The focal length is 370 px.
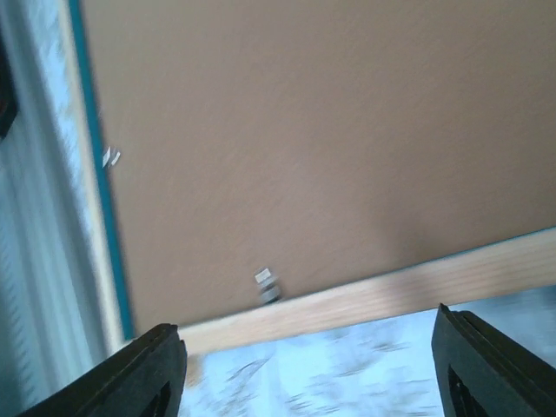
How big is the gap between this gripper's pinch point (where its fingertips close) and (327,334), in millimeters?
68

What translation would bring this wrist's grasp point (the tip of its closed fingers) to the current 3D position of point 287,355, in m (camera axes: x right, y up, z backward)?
(-0.003, -0.033, -0.077)

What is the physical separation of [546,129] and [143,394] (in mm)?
130

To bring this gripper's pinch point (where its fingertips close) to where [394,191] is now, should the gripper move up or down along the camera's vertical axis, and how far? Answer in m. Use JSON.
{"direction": "up", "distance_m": 0.041}

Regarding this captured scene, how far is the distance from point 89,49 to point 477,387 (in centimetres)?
33.3

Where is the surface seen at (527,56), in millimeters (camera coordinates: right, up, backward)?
(79, 48, -113)

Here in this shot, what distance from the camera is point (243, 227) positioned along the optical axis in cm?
19.0

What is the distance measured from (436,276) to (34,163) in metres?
0.365

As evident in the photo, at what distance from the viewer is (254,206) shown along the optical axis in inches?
7.33

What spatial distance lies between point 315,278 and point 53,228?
265 mm

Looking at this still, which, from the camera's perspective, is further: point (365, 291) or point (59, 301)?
point (59, 301)

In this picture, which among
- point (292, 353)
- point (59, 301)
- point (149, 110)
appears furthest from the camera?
point (59, 301)

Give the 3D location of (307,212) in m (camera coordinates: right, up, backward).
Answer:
(0.013, -0.002, -0.166)

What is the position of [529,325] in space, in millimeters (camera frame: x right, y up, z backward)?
(79, -37, -112)

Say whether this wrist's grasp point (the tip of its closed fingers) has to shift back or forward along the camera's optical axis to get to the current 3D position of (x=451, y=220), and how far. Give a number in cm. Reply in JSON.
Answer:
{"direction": "forward", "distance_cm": 3.2}

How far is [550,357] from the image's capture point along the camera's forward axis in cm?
10.8

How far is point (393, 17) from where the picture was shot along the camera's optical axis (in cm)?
14.1

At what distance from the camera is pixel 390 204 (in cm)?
14.1

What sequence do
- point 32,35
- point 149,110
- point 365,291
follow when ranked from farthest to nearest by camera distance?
point 32,35
point 149,110
point 365,291

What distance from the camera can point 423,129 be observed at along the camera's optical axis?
13.4 centimetres

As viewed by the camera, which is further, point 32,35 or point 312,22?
point 32,35

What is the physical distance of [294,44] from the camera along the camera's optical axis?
6.75 inches

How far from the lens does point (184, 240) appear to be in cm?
22.0

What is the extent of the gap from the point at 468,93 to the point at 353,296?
8.7 centimetres

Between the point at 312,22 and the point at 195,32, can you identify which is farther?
the point at 195,32

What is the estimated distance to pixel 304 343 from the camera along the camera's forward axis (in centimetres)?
16.6

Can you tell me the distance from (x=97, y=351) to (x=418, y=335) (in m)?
0.242
